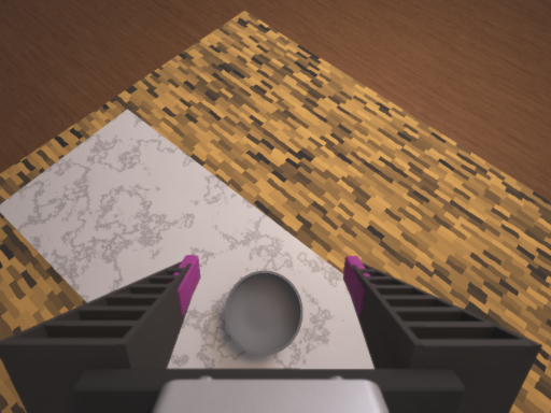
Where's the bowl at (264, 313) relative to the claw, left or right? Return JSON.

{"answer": "left"}

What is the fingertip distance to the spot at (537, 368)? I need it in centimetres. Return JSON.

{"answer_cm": 40.9}

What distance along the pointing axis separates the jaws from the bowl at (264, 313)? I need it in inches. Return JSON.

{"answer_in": 5.4}

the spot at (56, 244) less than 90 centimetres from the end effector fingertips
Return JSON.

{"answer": true}

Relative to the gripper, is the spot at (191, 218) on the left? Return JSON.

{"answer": true}

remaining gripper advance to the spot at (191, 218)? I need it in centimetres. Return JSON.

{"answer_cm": 21.9}

